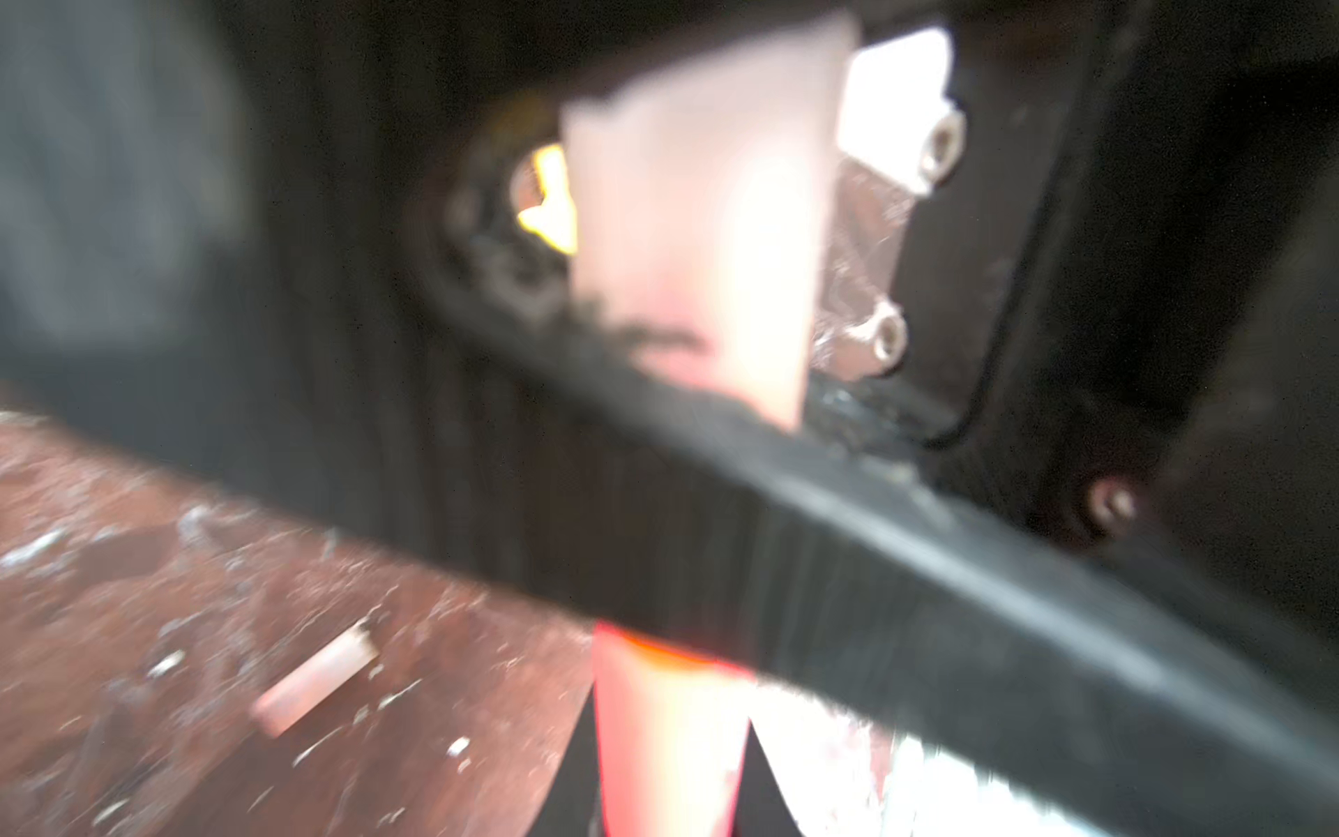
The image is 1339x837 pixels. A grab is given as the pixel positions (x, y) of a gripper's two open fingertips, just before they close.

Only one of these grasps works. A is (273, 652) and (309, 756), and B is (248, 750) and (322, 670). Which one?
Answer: A

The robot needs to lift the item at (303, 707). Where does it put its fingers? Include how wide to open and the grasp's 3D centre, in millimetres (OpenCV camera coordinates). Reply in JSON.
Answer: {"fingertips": [[294, 640], [347, 721]], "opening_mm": 38, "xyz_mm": [-140, 99, 188]}

